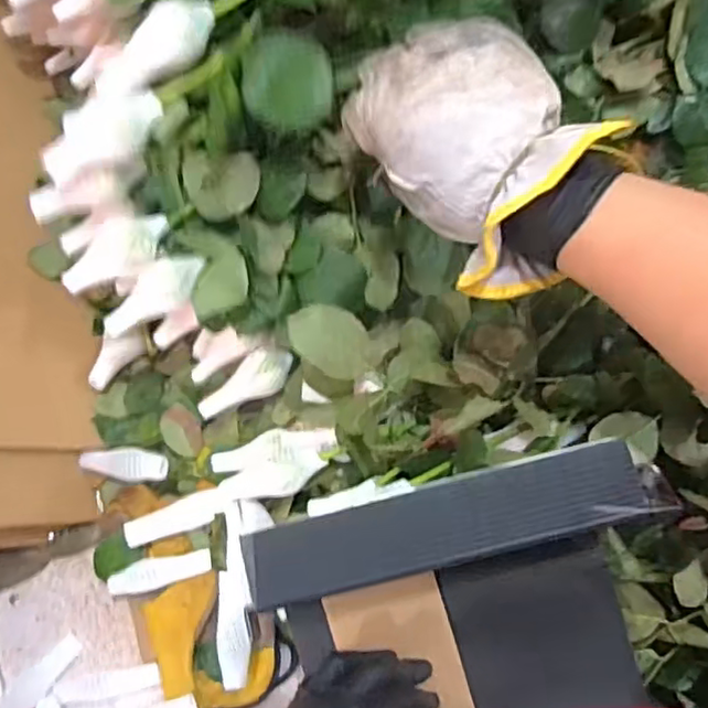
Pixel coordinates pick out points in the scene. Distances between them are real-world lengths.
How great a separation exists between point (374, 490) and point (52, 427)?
28.3 centimetres

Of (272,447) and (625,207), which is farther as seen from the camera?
(272,447)

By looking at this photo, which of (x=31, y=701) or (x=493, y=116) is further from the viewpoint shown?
(x=31, y=701)

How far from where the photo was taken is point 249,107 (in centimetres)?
46.0

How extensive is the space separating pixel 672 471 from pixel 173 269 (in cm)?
36.3

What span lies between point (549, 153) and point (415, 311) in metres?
0.19

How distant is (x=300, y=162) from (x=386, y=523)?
0.865ft

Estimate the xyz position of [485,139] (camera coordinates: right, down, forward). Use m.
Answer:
(0.069, -0.107, 0.395)

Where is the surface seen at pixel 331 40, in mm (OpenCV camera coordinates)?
(-15, -197, 507)

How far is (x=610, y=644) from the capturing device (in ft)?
1.42

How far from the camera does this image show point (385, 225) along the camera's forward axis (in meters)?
0.53

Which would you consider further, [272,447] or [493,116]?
[272,447]

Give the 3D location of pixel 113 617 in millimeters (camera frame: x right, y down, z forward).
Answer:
(-202, 222, 562)

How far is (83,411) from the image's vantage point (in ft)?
1.96

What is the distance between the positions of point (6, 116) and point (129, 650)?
46.7 cm

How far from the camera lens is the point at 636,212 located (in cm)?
35.4

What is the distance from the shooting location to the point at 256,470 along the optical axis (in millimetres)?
510

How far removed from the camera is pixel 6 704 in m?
0.54

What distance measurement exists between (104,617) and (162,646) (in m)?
0.07

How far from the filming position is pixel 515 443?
0.48 meters

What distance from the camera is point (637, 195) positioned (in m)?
0.36

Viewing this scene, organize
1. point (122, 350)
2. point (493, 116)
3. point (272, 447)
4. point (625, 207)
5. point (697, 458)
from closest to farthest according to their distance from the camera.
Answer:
point (625, 207) < point (493, 116) < point (697, 458) < point (272, 447) < point (122, 350)

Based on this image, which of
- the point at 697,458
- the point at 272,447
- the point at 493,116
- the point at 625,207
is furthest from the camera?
the point at 272,447
